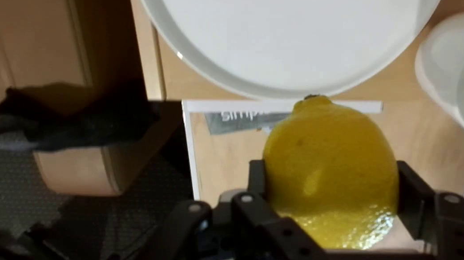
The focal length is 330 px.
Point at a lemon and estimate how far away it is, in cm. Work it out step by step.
Pixel: (327, 156)
Edges: (274, 127), (394, 219)
Size in pixels = √((394 - 274)² + (219 - 127)²) = 151 px
Actual size ≈ 6.8 cm
Distance = focal length × actual size / size in pixels = 330 × 6.8 / 151 = 14.9 cm
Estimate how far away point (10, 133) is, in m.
0.361
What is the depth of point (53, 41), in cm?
35.9
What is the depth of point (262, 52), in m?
0.302
